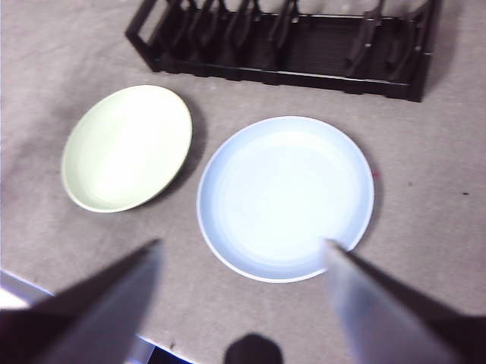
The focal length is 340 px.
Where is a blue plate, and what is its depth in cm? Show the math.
Pixel: (285, 196)
Edge pixels: (213, 252), (356, 143)
Span in pixels = √((356 − 213)² + (252 − 143)²) = 180 px
Actual span ≈ 20.1 cm
Depth = focal length × actual span / span in pixels = 340 × 20.1 / 180 = 38.0 cm
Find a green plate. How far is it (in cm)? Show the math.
Pixel: (127, 146)
Edge pixels: (74, 202), (179, 97)
Span in pixels = √((179 − 74)² + (202 − 97)²) = 148 px
Actual span ≈ 20.0 cm
Depth = focal length × actual span / span in pixels = 340 × 20.0 / 148 = 45.9 cm
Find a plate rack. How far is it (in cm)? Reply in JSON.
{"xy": [288, 42], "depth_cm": 48.6}
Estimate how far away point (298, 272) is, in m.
0.365
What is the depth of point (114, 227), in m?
0.453
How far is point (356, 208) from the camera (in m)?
0.376
